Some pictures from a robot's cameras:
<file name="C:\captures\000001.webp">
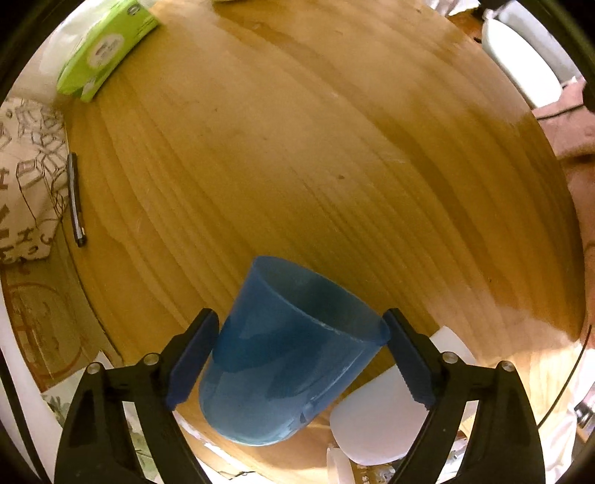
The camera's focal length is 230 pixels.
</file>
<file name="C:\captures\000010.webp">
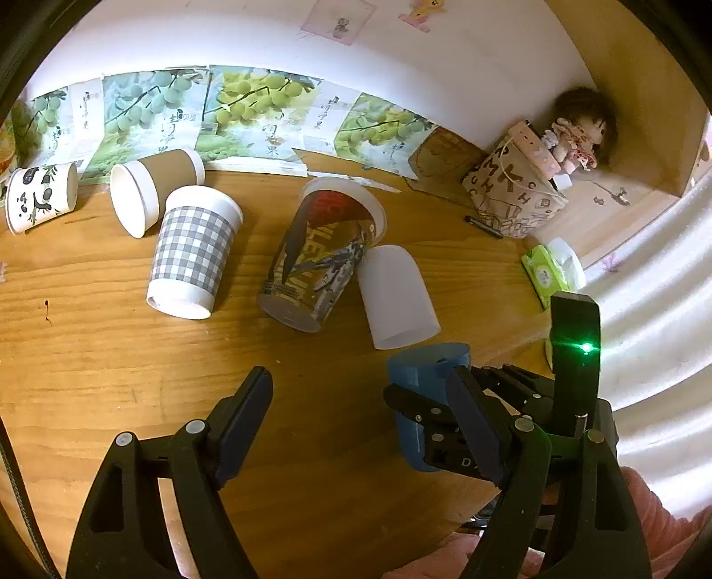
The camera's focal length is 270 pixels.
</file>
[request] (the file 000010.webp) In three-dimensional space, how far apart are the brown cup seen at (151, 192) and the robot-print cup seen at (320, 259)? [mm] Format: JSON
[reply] {"answer_mm": 154}
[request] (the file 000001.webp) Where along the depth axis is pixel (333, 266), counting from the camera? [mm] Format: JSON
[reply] {"answer_mm": 144}
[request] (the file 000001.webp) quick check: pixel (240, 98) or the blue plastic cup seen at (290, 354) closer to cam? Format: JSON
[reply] {"answer": "blue plastic cup seen at (290, 354)"}
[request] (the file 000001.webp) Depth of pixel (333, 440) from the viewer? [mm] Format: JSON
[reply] {"answer_mm": 158}
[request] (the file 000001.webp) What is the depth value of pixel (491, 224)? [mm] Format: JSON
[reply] {"answer_mm": 129}
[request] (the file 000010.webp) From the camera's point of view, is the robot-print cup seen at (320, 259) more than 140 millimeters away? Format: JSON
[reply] {"answer": true}
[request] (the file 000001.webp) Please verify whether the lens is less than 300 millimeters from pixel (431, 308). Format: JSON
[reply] {"answer": true}
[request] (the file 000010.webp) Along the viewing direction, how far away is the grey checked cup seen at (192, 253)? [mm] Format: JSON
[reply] {"answer_mm": 159}
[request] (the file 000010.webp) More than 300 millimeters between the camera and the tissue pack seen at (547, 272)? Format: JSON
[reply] {"answer": true}
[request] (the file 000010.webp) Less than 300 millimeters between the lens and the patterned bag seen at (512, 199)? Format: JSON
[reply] {"answer": false}
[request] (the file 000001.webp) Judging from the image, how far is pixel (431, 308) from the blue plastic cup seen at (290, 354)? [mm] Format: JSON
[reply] {"answer_mm": 116}
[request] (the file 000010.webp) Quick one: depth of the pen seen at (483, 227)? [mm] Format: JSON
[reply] {"answer_mm": 484}
